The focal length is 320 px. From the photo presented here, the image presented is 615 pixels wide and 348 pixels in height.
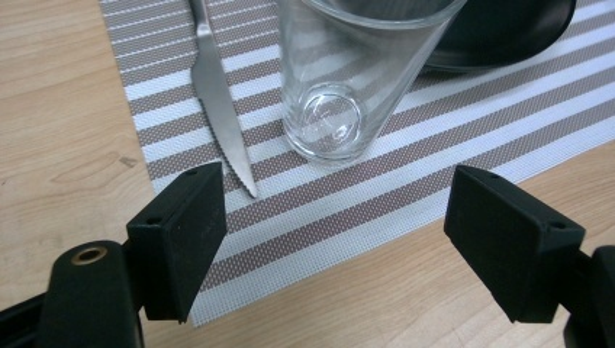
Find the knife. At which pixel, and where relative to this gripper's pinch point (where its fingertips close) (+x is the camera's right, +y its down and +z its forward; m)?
(218,102), offset (-0.065, -0.052, 0.082)

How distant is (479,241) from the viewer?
0.09 metres

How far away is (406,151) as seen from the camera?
0.20 m

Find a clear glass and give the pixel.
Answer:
(348, 80)

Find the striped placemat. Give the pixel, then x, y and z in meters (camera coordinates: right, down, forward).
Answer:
[435,174], at (0.078, 0.000, 0.191)

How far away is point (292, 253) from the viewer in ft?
0.56

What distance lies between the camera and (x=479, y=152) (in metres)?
0.20

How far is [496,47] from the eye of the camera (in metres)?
0.20

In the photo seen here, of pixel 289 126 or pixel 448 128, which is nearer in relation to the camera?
pixel 289 126

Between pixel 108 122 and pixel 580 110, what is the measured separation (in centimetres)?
31.0

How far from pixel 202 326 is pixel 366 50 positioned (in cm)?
14.6

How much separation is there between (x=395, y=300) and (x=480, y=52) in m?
0.16

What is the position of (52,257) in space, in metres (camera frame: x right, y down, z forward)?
(-0.132, 0.043, 0.162)

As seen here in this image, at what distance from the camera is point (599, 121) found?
213 millimetres

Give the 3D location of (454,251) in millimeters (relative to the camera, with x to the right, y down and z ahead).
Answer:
(82, 43, 176)

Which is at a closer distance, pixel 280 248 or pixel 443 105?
pixel 280 248

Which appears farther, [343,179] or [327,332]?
[343,179]

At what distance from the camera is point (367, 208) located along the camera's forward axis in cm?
18.1

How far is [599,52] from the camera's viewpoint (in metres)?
0.23

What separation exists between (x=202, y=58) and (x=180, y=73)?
0.02 m
